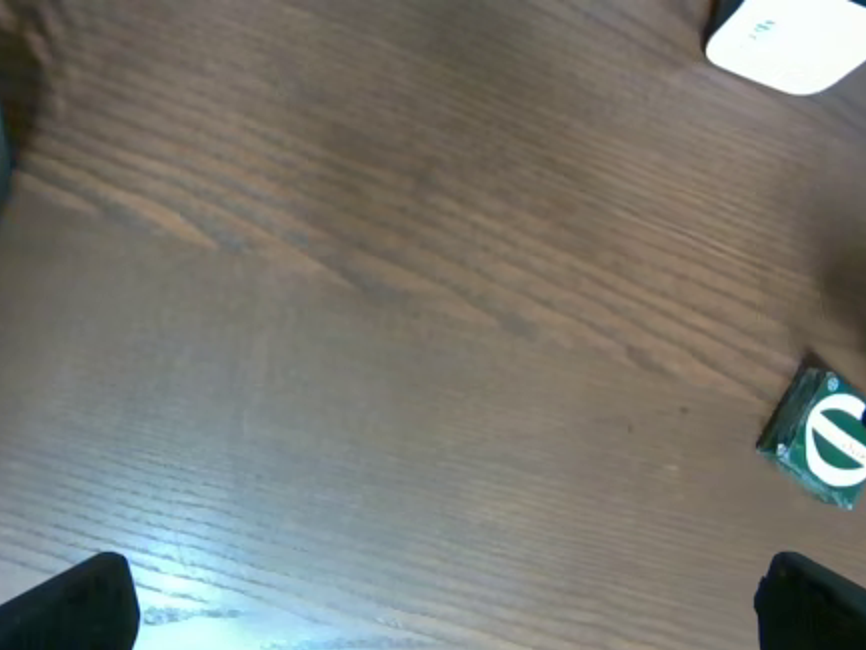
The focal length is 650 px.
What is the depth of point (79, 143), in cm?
32.9
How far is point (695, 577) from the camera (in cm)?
39.8
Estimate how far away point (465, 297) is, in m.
0.372
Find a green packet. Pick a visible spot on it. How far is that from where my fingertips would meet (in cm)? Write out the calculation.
Where the fingertips would meet: pixel (434, 591), depth ≈ 9.5 cm
Green packet: pixel (817, 441), depth ≈ 39.2 cm
Ahead = object depth − fingertip depth = 39.2 − 9.5 = 29.7 cm
Right of the fingertips ≈ 22.9 cm
Down from the fingertips ≈ 1.4 cm
Distance = √(ahead² + right² + down²) = √(29.7² + 22.9² + 1.4²) = 37.5 cm
